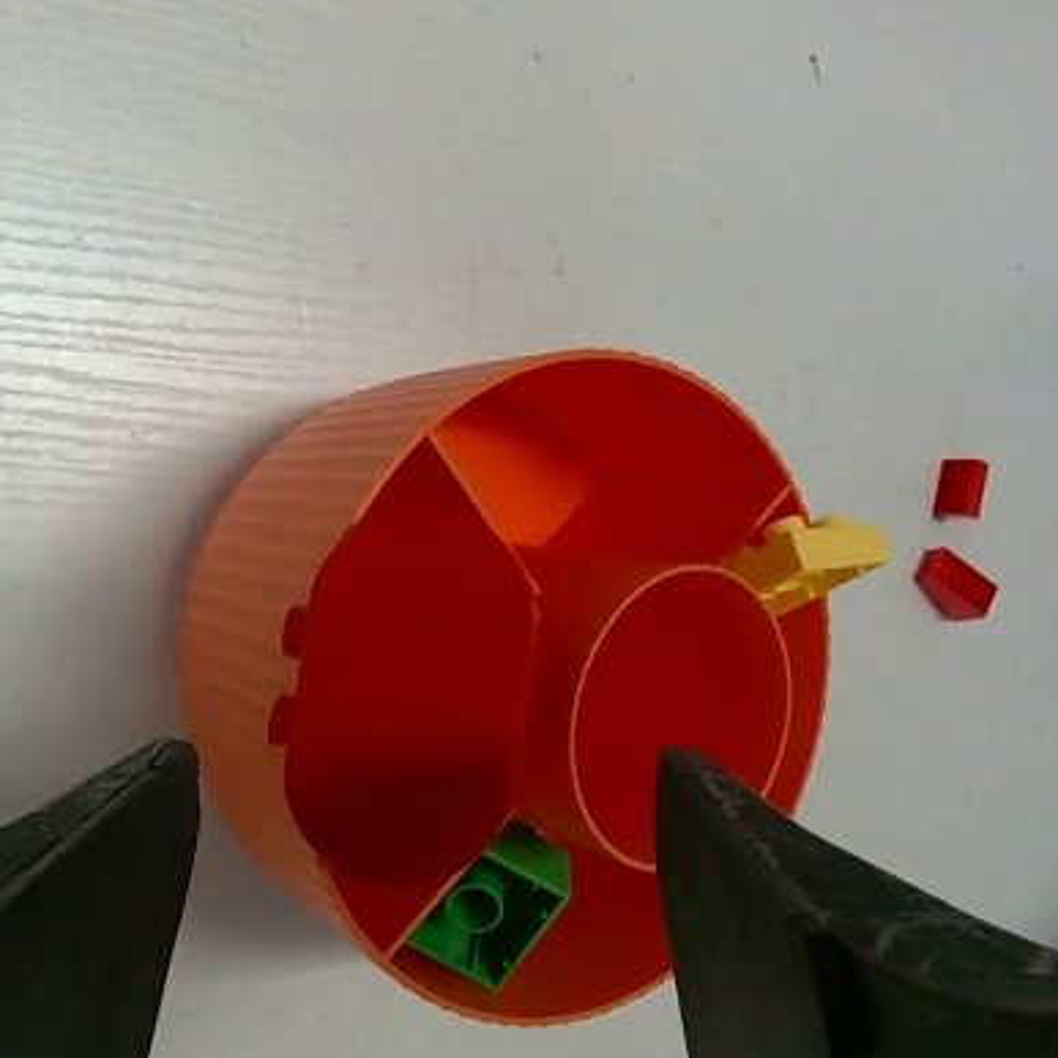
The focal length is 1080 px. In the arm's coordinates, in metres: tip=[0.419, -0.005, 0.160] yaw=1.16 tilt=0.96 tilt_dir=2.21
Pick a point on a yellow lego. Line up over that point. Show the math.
Yellow lego: pixel (805, 559)
Going straight down, the gripper lands at: (256, 712)
Gap right in the picture ≈ 0.114 m
Gap up in the picture ≈ 0.028 m
Picture right, in the arm's axes = (cos(yaw), sin(yaw)) = (cos(1.16), sin(1.16)) = (0.399, 0.917)
Picture up, in the arm's axes = (-sin(yaw), cos(yaw)) = (-0.917, 0.399)
Move = gap right · picture right + gap up · picture up = 0.114 · (0.399, 0.917) + 0.028 · (-0.917, 0.399) = (0.020, 0.116) m
Target = tip + move = (0.419, -0.005) + (0.020, 0.116) = (0.439, 0.111) m
Distance to move = √(0.020² + 0.116²) = 0.118 m
Lined up to begin with (within 0.02 m)? 0.118 ≥ 0.02, so no
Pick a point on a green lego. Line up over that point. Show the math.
Green lego: pixel (485, 928)
Going straight down, the gripper lands at: (256, 712)
Gap right in the picture ≈ 0.059 m
Gap up in the picture ≈ -0.055 m
Picture right, in the arm's axes = (cos(yaw), sin(yaw)) = (cos(1.16), sin(1.16)) = (0.399, 0.917)
Picture up, in the arm's axes = (-sin(yaw), cos(yaw)) = (-0.917, 0.399)
Move = gap right · picture right + gap up · picture up = 0.059 · (0.399, 0.917) + (-0.055) · (-0.917, 0.399) = (0.074, 0.032) m
Target = tip + move = (0.419, -0.005) + (0.074, 0.032) = (0.493, 0.027) m
Distance to move = √(0.074² + 0.032²) = 0.081 m
Lined up to begin with (within 0.02 m)? 0.081 ≥ 0.02, so no
